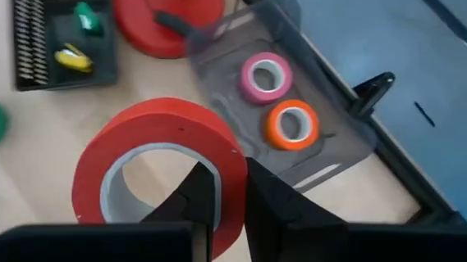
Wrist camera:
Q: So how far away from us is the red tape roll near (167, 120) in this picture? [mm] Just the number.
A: 83
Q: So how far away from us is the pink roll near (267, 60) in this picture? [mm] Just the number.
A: 333
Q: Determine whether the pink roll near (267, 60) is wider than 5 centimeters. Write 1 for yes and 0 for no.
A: 1
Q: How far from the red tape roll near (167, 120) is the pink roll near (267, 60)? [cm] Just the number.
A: 27.7
